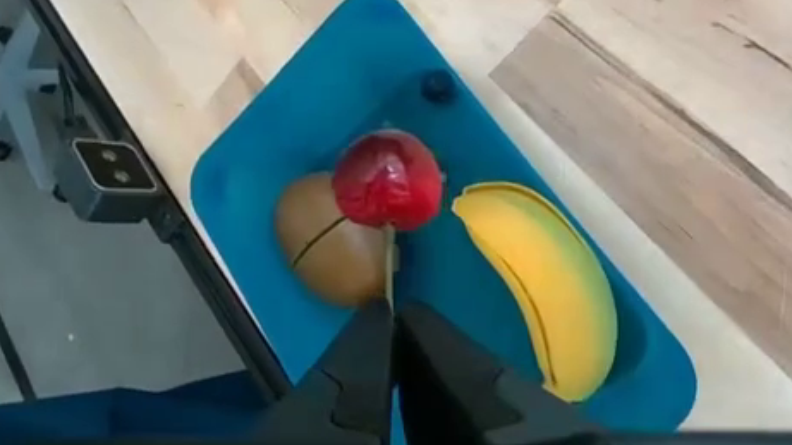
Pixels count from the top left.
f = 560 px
To place the red berry @ (385, 186) at the yellow banana, the robot would have to move it horizontally to the right in the image.
the small dark berry @ (435, 86) is the destination; in depth from the camera, the red berry @ (385, 186) goes farther
Compared with the red berry @ (385, 186), the yellow banana is, in distance from the camera, farther.
Vertical direction in the photo, the yellow banana to the small dark berry @ (435, 86): up.
Considering only the image's vertical axis, the way the yellow banana lies from the red berry @ (385, 186) is down.
